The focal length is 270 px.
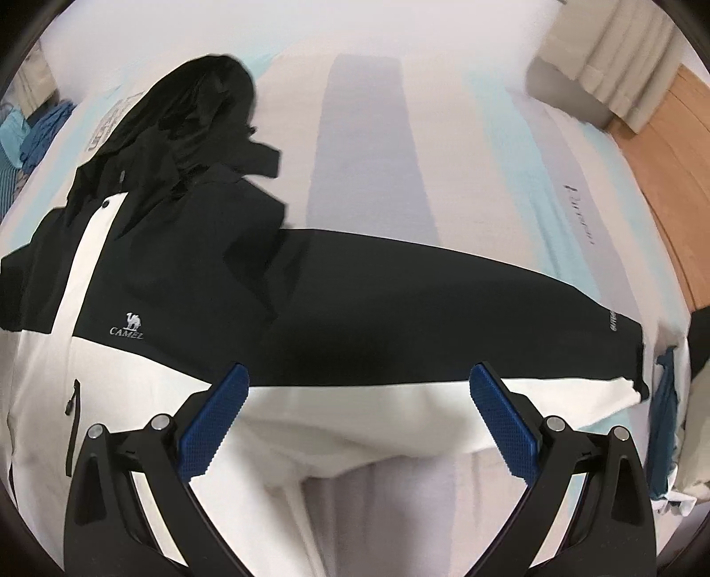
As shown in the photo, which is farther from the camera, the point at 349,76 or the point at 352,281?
the point at 349,76

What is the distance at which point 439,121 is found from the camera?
1.305 feet

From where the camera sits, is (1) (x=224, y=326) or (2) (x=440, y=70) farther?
(2) (x=440, y=70)

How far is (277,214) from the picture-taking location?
231 mm

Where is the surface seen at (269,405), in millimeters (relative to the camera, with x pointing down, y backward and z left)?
(79, -171, 64)

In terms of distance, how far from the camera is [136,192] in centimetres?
21.4

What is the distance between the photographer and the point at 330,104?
1.248 ft

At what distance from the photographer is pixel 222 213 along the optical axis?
8.34 inches

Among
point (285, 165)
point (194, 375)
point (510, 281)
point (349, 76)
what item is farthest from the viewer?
point (349, 76)

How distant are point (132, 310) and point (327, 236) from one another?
209mm

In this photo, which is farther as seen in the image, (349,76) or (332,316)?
(349,76)

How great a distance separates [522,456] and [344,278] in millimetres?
186

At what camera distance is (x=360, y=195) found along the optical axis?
0.310 m

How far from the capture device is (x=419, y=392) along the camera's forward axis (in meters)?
0.195

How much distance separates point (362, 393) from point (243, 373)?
105 millimetres

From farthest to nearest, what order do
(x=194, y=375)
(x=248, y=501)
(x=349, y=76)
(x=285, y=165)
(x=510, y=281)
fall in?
1. (x=349, y=76)
2. (x=285, y=165)
3. (x=510, y=281)
4. (x=194, y=375)
5. (x=248, y=501)

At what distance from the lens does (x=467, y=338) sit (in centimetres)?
21.9

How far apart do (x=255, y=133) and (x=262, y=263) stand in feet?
0.820

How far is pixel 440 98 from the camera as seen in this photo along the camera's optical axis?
0.433 metres

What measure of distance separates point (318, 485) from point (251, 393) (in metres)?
0.084

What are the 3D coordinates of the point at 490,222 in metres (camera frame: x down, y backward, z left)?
(-0.089, -0.323, -0.166)

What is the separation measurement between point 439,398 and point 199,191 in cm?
28.1

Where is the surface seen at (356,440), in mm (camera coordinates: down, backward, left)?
(105, -174, 4)
